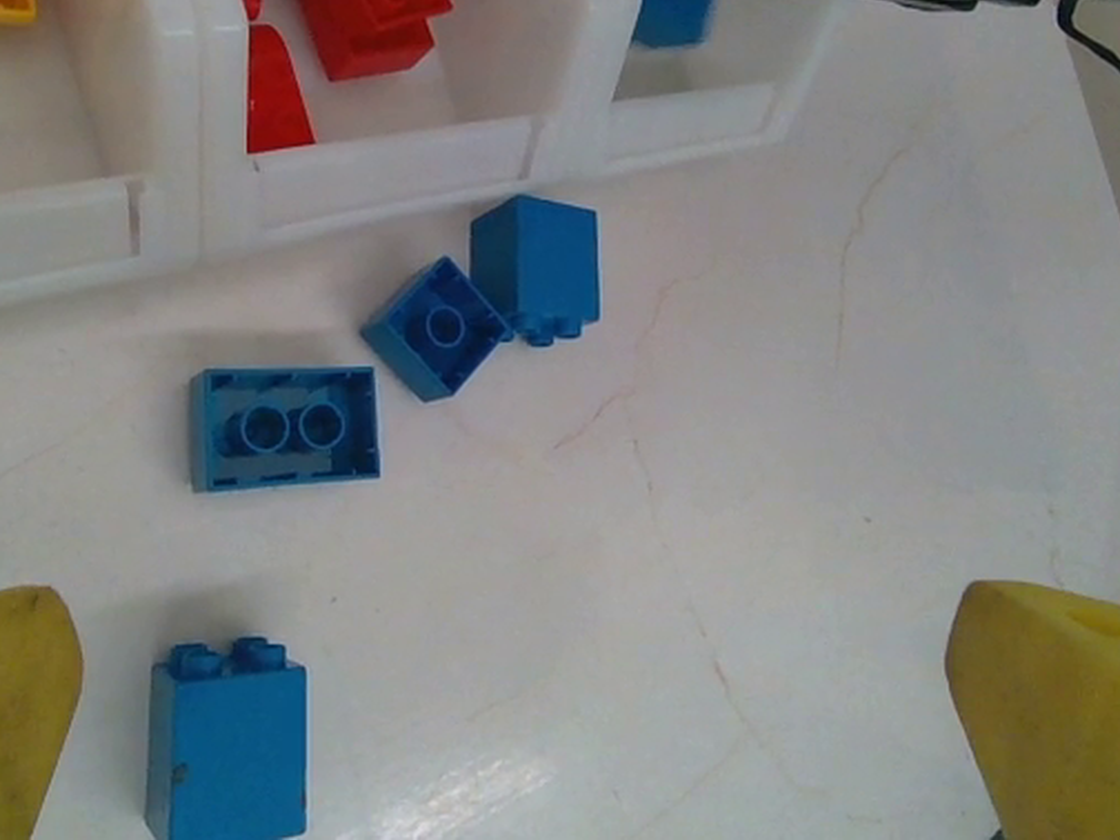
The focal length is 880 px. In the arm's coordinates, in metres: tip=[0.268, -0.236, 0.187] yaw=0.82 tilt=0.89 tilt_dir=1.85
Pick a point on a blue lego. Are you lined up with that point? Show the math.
Blue lego: at (225, 712)
Where the gripper would land if lowered straight down: (169, 587)
Error right in the image ≈ 0.009 m
Error up in the image ≈ -0.027 m
Image right, in the arm's axes = (cos(yaw), sin(yaw)) = (cos(0.82), sin(0.82)) = (0.682, 0.731)
Image up, in the arm's axes = (-sin(yaw), cos(yaw)) = (-0.731, 0.682)
Move = error right · image right + error up · image up = 0.009 · (0.682, 0.731) + (-0.027) · (-0.731, 0.682) = (0.026, -0.012) m
Goal = tip + move = (0.268, -0.236) + (0.026, -0.012) = (0.294, -0.248) m
Length of the move = √(0.026² + (-0.012)²) = 0.029 m
Lined up (within 0.02 m)? 0.029 ≥ 0.02, so no
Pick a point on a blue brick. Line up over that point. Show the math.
Blue brick: at (438, 330)
Where the gripper would land if lowered straight down: (169, 587)
Error right in the image ≈ 0.071 m
Error up in the image ≈ 0.077 m
Image right, in the arm's axes = (cos(yaw), sin(yaw)) = (cos(0.82), sin(0.82)) = (0.682, 0.731)
Image up, in the arm's axes = (-sin(yaw), cos(yaw)) = (-0.731, 0.682)
Move = error right · image right + error up · image up = 0.071 · (0.682, 0.731) + 0.077 · (-0.731, 0.682) = (-0.008, 0.104) m
Goal = tip + move = (0.268, -0.236) + (-0.008, 0.104) = (0.260, -0.132) m
Length of the move = √((-0.008)² + 0.104²) = 0.104 m
Lined up before the move (within 0.02 m)? 0.104 ≥ 0.02, so no
